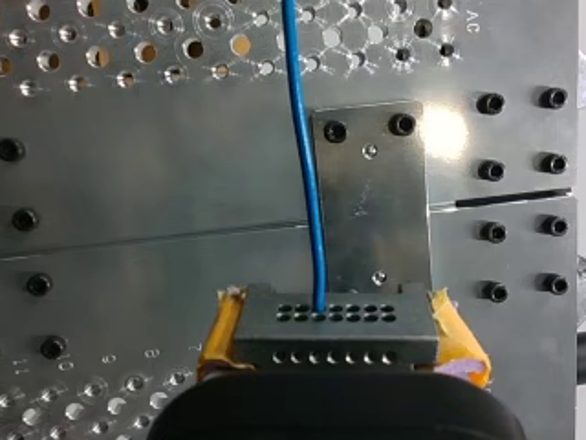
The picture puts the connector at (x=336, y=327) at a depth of 110 mm.
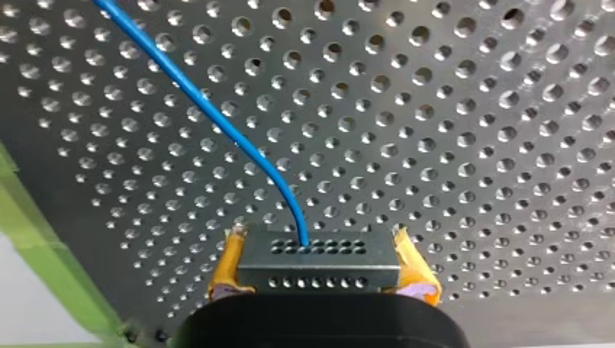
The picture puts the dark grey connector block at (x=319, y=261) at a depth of 109 mm.
